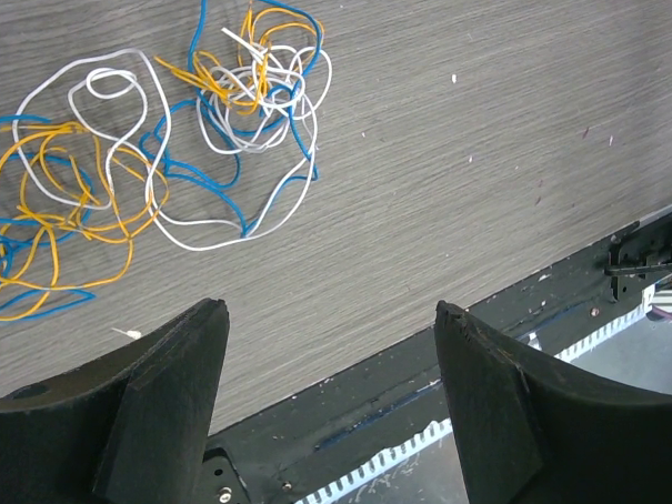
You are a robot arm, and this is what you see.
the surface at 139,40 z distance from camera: 23.0 centimetres.
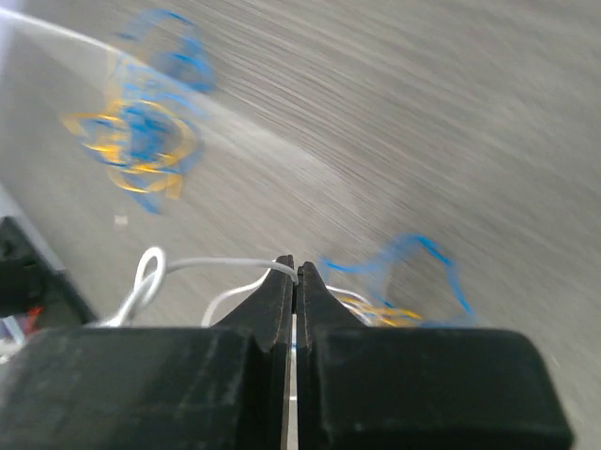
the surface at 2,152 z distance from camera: 47.0 centimetres.
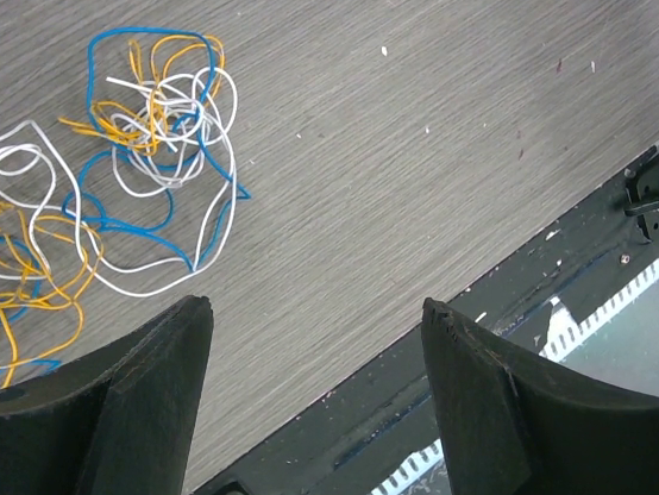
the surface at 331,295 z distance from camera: 33.3 centimetres.
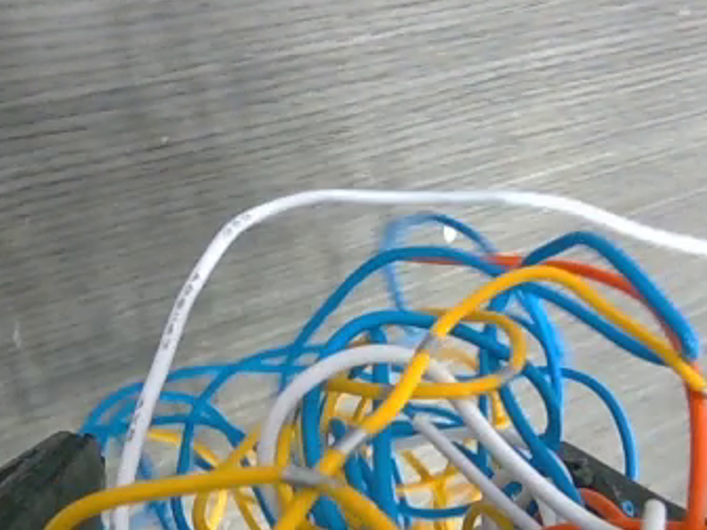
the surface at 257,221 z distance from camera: 17.0 centimetres.
